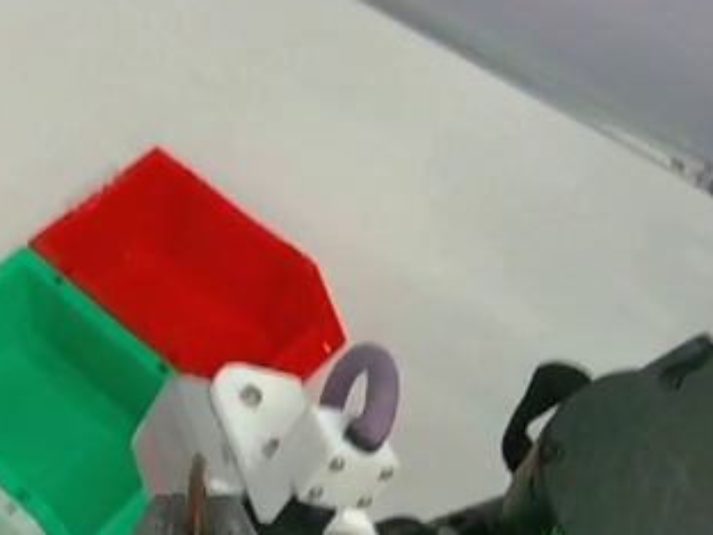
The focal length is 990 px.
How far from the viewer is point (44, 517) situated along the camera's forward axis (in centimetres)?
50.7

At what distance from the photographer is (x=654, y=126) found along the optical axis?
94.7 cm

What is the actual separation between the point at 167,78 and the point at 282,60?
0.328 feet

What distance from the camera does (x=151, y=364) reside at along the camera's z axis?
574 millimetres

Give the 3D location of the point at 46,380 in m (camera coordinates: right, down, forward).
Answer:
(-0.208, 0.075, 0.635)

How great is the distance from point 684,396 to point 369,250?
514 millimetres

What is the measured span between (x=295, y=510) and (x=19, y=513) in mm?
341

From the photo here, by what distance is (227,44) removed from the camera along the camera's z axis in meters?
0.853

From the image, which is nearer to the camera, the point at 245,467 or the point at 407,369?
the point at 245,467

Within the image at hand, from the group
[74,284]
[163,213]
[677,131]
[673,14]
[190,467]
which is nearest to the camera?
[190,467]

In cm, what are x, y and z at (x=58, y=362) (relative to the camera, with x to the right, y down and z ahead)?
(-20.2, 6.3, 64.4)

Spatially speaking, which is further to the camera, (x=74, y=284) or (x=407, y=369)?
(x=407, y=369)

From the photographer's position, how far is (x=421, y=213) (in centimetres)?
79.0

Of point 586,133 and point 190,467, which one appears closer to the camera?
point 190,467

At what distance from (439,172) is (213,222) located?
0.736 feet

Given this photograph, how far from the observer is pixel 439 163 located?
32.43 inches

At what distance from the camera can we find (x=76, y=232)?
627 mm

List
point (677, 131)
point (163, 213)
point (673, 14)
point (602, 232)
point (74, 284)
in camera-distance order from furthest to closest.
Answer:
point (677, 131) > point (673, 14) > point (602, 232) > point (163, 213) > point (74, 284)

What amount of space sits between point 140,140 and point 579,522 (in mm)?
604

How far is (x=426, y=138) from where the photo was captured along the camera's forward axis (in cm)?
83.6

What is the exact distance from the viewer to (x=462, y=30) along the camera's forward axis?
0.978m

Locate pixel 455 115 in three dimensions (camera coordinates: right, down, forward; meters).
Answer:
(0.077, -0.123, 0.859)

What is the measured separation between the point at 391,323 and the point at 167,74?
0.285 m
